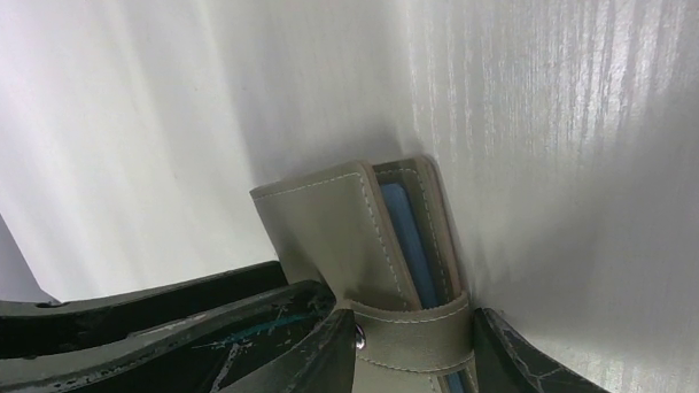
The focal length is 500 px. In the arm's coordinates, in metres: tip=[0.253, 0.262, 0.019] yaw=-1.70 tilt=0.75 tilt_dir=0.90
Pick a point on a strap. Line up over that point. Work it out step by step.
Strap: pixel (421, 334)
Spot straight below the gripper: (413, 317)
Offset right in the picture ≈ 0.008 m
Offset up in the picture ≈ 0.001 m
Picture right, in the arm's axes = (cos(yaw), sin(yaw)) = (cos(-1.70), sin(-1.70)) = (-0.129, -0.992)
Picture up, in the arm's axes = (-sin(yaw), cos(yaw)) = (0.992, -0.129)
Move = offset right × picture right + offset up × picture up = 0.008 × (-0.129, -0.992) + 0.001 × (0.992, -0.129) = (0.000, -0.008) m
New position = tip + move = (0.253, 0.262) + (0.000, -0.008) = (0.253, 0.254) m
Length of the move = √(0.000² + (-0.008)²) = 0.008 m
Lined up before moving (within 0.02 m)? 0.008 < 0.02, so yes
